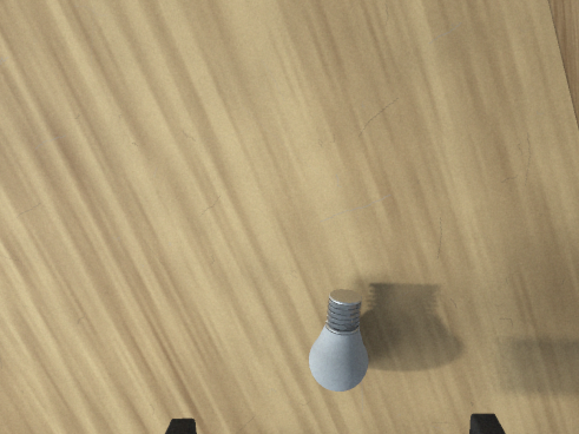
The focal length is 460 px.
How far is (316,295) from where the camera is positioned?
7.81 inches

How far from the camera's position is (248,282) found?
0.655ft

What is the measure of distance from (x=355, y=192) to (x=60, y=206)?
0.124 m

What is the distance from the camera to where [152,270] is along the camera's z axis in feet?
0.663

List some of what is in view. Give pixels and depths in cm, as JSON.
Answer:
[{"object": "bulb", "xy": [340, 344], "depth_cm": 18.0}]

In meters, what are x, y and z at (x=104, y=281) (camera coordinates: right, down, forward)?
(-0.081, 0.028, 0.205)

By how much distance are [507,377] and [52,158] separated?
218 mm

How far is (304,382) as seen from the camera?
0.689 ft

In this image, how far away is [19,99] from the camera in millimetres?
188

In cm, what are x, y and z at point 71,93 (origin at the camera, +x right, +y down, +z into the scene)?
(-8.6, -4.9, 18.5)

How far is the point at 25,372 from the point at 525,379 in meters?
0.232

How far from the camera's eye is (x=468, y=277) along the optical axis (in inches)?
7.48

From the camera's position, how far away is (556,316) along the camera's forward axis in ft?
0.626

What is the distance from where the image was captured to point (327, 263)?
19.4 cm
